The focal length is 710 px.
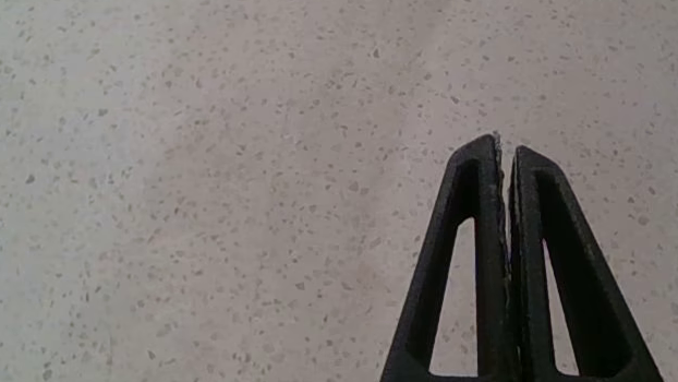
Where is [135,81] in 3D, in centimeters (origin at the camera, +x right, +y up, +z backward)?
(-8.4, 4.6, -31.1)

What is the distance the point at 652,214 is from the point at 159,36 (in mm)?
222

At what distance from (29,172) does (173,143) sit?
5.6cm

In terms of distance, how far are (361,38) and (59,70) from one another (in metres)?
0.129

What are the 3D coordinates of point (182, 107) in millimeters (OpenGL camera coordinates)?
(-63, 34, -303)

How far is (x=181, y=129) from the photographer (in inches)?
11.72

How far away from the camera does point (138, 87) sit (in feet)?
1.015

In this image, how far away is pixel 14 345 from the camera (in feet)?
0.853

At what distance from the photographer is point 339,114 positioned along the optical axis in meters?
0.296

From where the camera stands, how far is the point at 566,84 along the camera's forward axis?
0.969 ft

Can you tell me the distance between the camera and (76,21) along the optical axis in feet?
1.085

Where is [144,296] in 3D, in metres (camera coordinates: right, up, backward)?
(-0.068, -0.038, -0.264)

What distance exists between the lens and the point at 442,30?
0.314 m

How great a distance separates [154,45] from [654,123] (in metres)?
0.217

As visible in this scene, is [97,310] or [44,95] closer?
[97,310]

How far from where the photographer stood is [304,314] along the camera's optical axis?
255 mm

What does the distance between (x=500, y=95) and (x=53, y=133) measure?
183 mm

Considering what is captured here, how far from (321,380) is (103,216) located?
10.6 cm

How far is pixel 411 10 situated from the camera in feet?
1.052

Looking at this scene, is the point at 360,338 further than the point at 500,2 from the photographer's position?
No
